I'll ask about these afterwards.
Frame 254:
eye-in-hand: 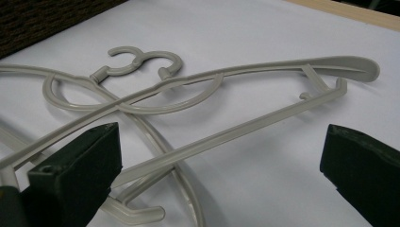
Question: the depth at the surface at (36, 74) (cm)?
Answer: Maybe 28.7 centimeters.

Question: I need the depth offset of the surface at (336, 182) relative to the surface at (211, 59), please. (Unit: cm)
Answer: That's about -20.6 centimeters.

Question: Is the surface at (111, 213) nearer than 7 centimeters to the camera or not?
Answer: no

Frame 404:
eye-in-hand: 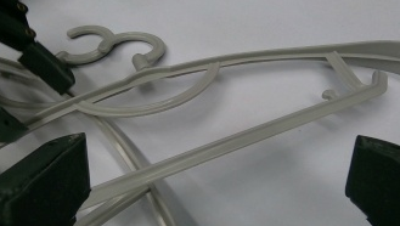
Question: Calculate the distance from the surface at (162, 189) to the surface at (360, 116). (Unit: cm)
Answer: roughly 16.5 centimeters

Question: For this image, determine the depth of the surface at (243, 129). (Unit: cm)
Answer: About 21.0 centimeters from the camera.

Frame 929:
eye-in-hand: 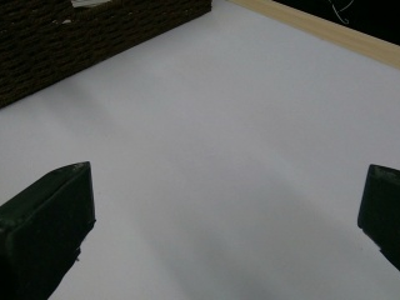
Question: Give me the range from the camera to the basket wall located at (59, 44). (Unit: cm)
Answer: It's roughly 34.0 centimeters from the lens.

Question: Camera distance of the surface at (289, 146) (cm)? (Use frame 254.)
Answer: That's 19.8 centimeters.

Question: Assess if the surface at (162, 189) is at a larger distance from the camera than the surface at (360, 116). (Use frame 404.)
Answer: no

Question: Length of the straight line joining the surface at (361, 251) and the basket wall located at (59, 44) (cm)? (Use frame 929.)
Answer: approx 39.2 centimeters

